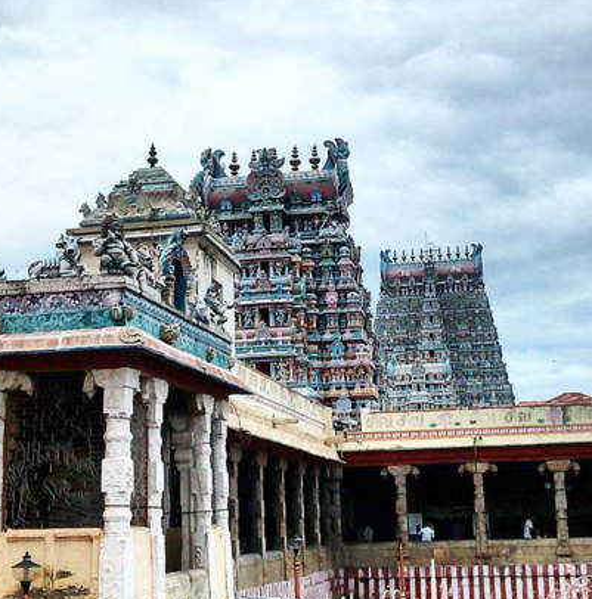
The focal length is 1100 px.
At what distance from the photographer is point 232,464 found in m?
18.8

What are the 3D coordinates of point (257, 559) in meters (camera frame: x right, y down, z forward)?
(-0.69, 4.67, 19.46)

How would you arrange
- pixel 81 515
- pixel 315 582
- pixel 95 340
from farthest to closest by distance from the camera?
1. pixel 315 582
2. pixel 81 515
3. pixel 95 340

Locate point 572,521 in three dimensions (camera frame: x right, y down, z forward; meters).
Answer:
(8.04, 6.47, 31.53)

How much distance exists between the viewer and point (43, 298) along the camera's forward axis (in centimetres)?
1150

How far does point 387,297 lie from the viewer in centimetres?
6765

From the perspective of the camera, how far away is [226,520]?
14.2 metres

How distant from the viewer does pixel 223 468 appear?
1421 cm

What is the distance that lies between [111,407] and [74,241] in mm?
2168

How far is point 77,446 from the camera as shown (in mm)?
12955

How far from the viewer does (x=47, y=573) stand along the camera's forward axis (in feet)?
36.0

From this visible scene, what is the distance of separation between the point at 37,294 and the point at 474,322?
59.7 meters

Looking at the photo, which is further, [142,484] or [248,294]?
[248,294]

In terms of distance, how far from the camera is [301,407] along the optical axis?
80.8 feet

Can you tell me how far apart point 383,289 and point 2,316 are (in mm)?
57348

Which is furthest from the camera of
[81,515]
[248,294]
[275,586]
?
[248,294]

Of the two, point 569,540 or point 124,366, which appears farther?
point 569,540

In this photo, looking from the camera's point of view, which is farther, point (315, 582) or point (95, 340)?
point (315, 582)

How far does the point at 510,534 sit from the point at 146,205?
49.0 feet

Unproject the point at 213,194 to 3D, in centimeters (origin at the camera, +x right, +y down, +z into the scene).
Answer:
(-315, -401, 4200)

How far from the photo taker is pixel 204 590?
13147 mm

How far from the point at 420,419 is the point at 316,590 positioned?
226 inches

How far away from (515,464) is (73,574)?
844 inches
